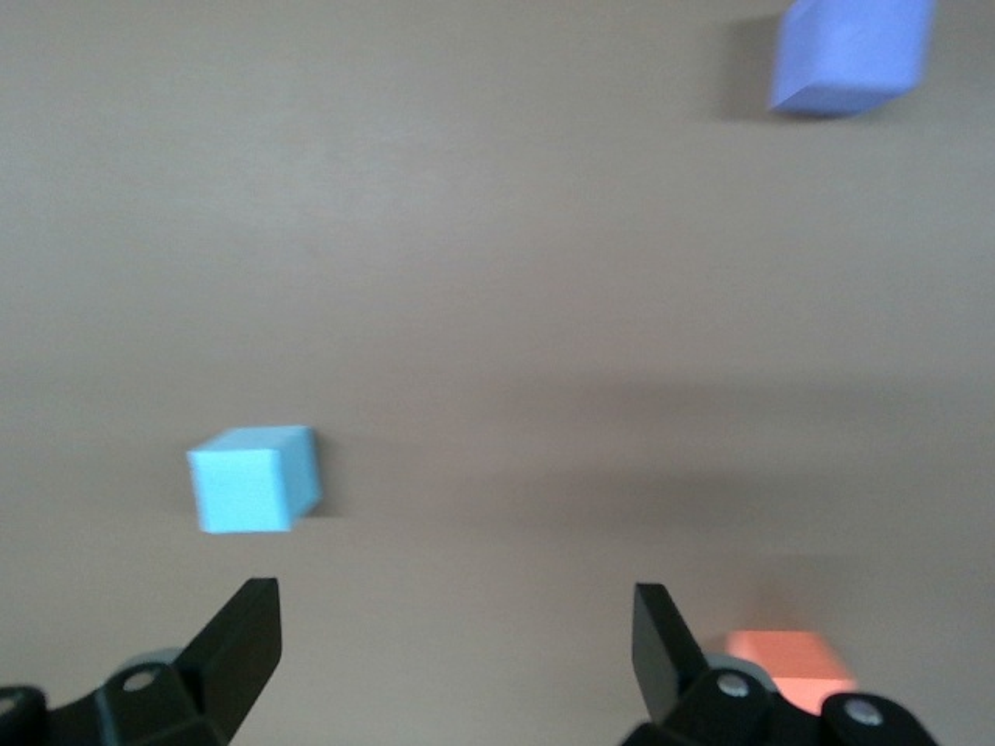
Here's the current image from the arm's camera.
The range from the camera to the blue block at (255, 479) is 40.1 cm.
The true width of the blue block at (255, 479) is 8.9 cm.
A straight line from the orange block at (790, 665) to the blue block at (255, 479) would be 40.2 cm long.
